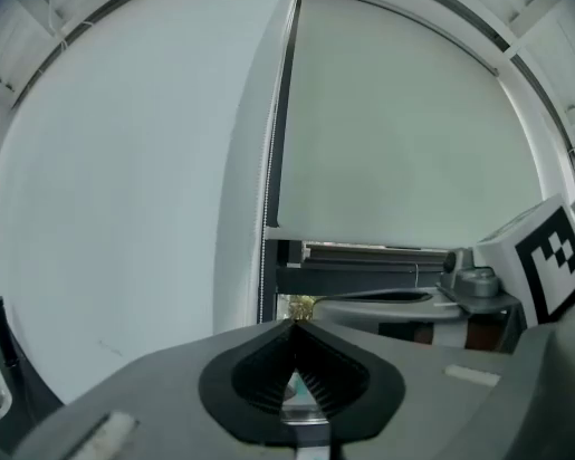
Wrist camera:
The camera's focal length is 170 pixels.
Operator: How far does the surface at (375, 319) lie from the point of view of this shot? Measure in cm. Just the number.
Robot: 8.8
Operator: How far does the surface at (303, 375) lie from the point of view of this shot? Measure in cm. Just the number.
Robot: 8.8
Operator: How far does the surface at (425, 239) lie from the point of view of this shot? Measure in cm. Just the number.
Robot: 30.2
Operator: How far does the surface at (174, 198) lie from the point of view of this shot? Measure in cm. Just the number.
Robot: 11.7
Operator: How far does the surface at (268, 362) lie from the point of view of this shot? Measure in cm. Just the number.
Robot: 7.2
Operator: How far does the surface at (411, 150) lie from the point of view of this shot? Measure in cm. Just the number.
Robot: 32.5
